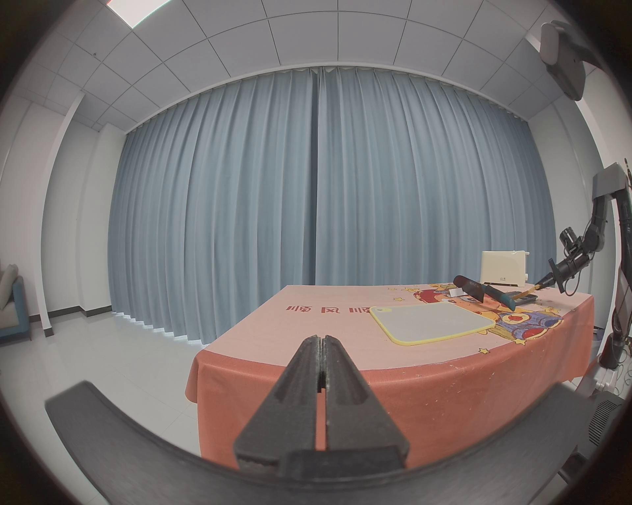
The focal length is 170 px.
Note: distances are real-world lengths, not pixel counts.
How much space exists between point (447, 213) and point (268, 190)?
57.32 inches

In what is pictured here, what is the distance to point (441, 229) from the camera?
1152 millimetres

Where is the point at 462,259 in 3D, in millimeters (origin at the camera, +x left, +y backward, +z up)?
(-1209, -1147, -62)

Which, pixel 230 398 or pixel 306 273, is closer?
pixel 230 398

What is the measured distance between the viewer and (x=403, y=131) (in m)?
1.197

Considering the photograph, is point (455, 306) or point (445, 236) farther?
point (445, 236)

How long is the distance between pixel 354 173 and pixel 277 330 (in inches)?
49.48

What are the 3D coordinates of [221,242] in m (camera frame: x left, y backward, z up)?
(0.784, -1.316, 0.081)

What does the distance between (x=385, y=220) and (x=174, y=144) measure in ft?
7.660

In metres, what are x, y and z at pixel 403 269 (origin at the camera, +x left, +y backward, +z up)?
(-0.648, -1.185, -0.129)

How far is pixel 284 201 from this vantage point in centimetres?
125.0

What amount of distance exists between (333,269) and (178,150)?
2.039 metres

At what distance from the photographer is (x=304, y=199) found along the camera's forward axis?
1.214 metres

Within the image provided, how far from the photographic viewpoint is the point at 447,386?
14.9 cm

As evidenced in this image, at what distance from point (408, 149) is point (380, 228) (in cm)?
75.0

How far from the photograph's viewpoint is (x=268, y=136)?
4.214ft

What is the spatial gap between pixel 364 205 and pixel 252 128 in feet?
4.059

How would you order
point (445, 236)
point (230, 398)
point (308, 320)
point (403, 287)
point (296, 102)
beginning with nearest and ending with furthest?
point (230, 398) < point (308, 320) < point (403, 287) < point (445, 236) < point (296, 102)

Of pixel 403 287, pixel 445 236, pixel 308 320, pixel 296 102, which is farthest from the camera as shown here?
pixel 296 102

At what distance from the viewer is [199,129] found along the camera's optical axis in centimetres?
133.6

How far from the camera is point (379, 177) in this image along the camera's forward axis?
1211 mm

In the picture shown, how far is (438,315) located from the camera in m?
0.337

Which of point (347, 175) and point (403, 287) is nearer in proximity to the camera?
point (403, 287)
